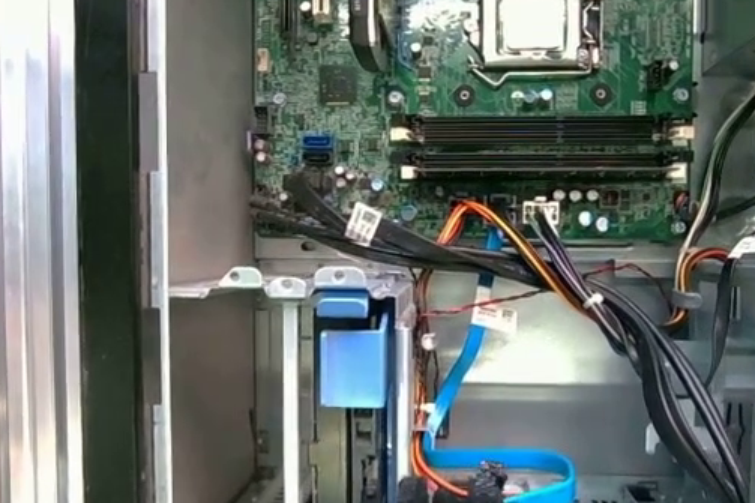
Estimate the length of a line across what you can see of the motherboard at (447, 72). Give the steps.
True span: about 24.0 cm
Edges: (255, 72), (691, 72)
Span in the image = 691 - 255 = 436 px
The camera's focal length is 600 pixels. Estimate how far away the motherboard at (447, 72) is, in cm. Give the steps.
Distance = focal length * true span / span in the image = 600 * 24.0 / 436 = 33.0 cm
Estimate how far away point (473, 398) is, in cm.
35.7
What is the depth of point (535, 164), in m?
0.32
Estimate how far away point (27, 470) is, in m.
0.38
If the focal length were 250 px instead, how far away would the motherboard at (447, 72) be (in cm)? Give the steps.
Distance = focal length * true span / span in the image = 250 * 24.0 / 436 = 13.8 cm
